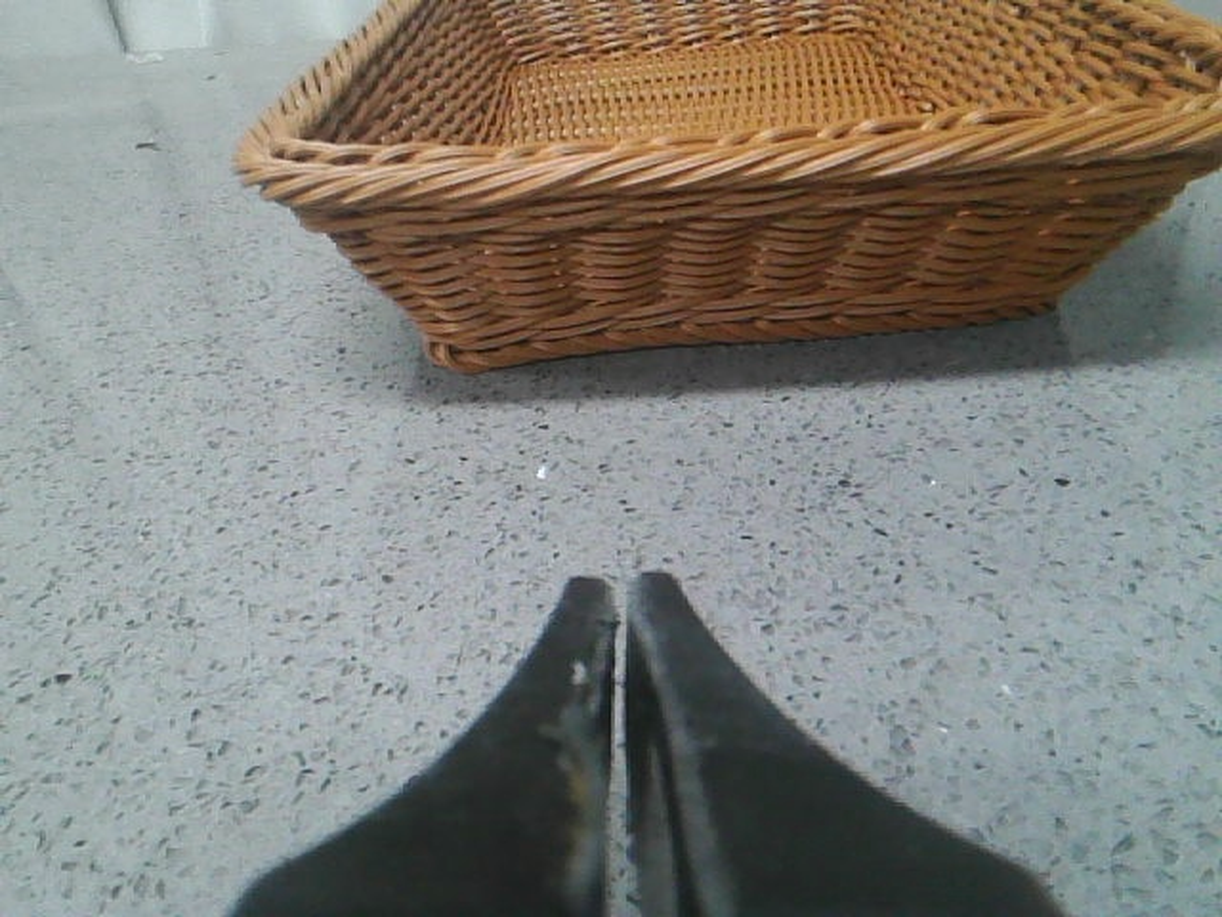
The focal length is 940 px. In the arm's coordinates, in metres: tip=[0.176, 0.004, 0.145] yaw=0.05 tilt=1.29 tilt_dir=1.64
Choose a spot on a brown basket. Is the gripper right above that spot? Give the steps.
Brown basket: pixel (566, 176)
Going straight down, the gripper lands at: (619, 868)
Error right in the picture ≈ -0.008 m
Error up in the picture ≈ 0.115 m
Picture right, in the arm's axes = (cos(yaw), sin(yaw)) = (cos(0.05), sin(0.05)) = (0.999, 0.050)
Picture up, in the arm's axes = (-sin(yaw), cos(yaw)) = (-0.050, 0.999)
Move = error right · picture right + error up · picture up = -0.008 · (0.999, 0.050) + 0.115 · (-0.050, 0.999) = (-0.014, 0.114) m
Target = tip + move = (0.176, 0.004) + (-0.014, 0.114) = (0.162, 0.118) m
Distance to move = √((-0.014)² + 0.114²) = 0.115 m
Lined up (within 0.02 m)? 0.115 ≥ 0.02, so no
